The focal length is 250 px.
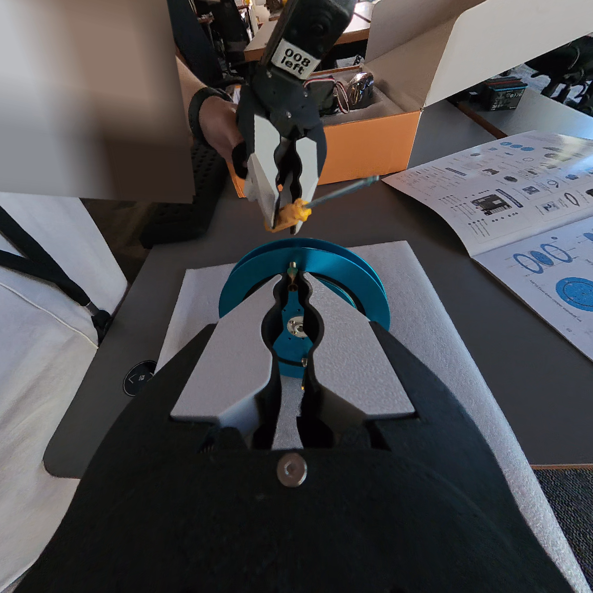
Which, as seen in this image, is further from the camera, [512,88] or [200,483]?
[512,88]

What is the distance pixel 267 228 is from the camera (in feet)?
0.795

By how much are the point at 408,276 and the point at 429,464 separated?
0.246 meters

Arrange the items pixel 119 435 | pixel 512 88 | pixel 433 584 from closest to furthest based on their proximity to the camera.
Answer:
pixel 433 584 → pixel 119 435 → pixel 512 88

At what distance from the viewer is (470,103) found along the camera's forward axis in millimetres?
556

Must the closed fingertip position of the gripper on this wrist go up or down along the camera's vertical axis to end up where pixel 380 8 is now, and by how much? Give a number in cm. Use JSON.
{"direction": "up", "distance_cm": 55.2}

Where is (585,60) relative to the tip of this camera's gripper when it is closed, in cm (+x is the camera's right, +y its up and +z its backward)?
(140.1, 113.0, -105.3)

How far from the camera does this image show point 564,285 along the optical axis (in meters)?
0.241

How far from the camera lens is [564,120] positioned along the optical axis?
45.3cm

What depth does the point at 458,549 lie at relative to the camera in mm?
41

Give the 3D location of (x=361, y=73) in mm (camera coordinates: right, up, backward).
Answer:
(124, 423, -472)

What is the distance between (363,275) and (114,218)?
7.600ft

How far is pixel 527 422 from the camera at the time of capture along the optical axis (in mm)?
178

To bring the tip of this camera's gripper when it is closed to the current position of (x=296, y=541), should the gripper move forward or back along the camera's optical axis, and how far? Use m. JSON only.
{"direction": "back", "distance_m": 0.112}

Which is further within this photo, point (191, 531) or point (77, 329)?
point (77, 329)

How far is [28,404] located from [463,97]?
894 mm

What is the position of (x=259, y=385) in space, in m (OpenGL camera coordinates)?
(-0.011, -0.026, -0.071)

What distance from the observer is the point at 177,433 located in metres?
0.060

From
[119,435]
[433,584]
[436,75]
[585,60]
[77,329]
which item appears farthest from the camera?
[585,60]

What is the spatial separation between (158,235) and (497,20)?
49.5 centimetres

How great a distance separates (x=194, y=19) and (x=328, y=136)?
2.078 meters

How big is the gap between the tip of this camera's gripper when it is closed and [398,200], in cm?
29.1

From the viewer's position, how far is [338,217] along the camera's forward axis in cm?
35.9

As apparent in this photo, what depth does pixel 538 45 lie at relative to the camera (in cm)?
31.2

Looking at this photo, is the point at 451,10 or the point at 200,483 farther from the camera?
the point at 451,10

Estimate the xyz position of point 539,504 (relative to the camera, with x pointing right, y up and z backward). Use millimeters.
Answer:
(147, -126, -150)

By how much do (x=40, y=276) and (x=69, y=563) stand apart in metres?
0.275
